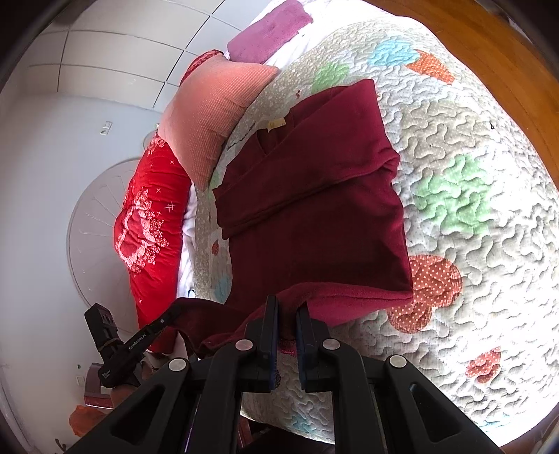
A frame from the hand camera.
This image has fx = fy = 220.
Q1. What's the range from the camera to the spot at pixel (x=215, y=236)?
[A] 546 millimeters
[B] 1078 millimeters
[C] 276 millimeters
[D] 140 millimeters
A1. [A]

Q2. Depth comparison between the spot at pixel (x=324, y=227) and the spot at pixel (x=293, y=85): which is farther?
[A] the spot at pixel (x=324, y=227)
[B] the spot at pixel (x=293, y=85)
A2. [B]

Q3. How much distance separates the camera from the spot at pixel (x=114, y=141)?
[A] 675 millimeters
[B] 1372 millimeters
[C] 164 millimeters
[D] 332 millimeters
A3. [B]

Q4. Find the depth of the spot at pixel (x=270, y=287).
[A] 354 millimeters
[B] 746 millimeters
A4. [A]

